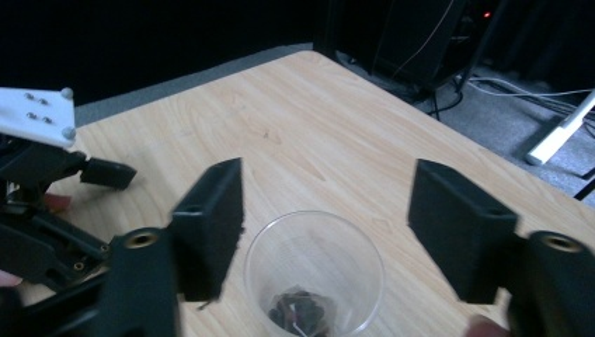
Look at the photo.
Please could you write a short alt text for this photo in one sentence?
A close-up view past black gripper jaws over a pale wooden table, with grey carpet and cables behind.
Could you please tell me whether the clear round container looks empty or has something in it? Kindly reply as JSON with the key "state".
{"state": "has something dark in it"}
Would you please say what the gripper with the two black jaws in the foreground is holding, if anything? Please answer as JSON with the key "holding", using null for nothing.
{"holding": null}
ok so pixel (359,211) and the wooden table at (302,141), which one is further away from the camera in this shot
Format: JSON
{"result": "wooden table at (302,141)"}
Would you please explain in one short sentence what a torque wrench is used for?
A torque wrench is used to tighten a nut or bolt to a chosen torque.
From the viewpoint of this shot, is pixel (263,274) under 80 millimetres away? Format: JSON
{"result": false}
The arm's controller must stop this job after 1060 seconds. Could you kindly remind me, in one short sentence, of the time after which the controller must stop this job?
The controller must stop this job after 1060 seconds.
